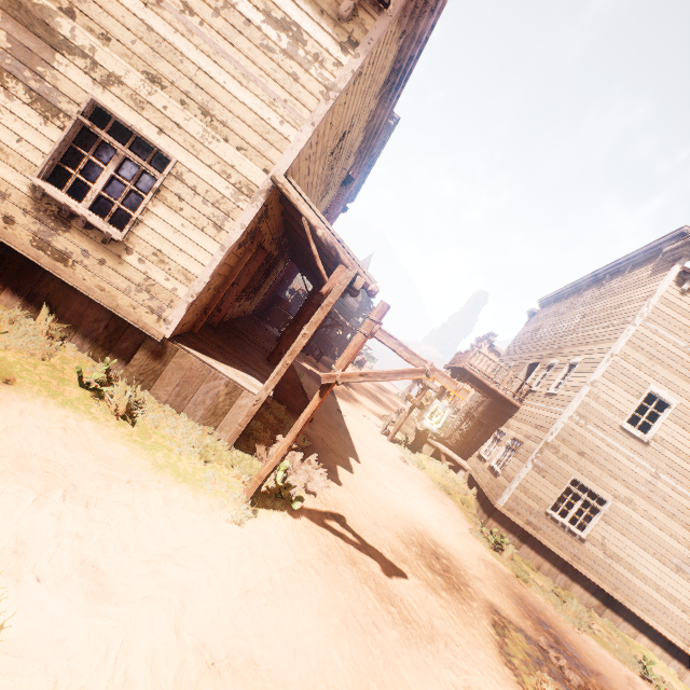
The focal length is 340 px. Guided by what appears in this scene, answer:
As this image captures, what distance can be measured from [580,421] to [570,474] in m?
1.86

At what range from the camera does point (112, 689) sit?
221cm

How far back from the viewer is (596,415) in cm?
1177

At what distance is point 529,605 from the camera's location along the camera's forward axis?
8.43 metres

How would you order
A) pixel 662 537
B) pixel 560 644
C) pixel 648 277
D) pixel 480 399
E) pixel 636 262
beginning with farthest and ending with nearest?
1. pixel 480 399
2. pixel 636 262
3. pixel 648 277
4. pixel 662 537
5. pixel 560 644

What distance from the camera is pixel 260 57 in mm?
5195

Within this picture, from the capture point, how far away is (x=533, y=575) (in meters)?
10.9

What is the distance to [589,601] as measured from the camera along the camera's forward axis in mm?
11500

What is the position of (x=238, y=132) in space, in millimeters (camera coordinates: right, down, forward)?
(-1626, -3260, 5281)

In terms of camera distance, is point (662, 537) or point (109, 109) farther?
point (662, 537)

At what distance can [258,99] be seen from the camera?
17.3ft

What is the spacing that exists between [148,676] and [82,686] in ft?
1.31

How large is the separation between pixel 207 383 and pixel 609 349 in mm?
13200

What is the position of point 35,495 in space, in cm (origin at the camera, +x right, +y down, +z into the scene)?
(-269, 131, 300)

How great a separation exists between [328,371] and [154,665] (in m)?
20.5

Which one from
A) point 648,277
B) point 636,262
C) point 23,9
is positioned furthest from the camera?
point 636,262

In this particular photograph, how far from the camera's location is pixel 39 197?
16.5 feet

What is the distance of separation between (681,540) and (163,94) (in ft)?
58.8

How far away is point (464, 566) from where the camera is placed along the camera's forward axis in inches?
312

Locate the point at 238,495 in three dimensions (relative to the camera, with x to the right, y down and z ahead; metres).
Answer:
(-1.44, 2.04, 4.68)

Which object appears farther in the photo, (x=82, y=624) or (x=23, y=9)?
(x=23, y=9)

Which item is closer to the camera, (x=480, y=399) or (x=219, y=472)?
(x=219, y=472)

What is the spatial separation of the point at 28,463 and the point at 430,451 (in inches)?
609
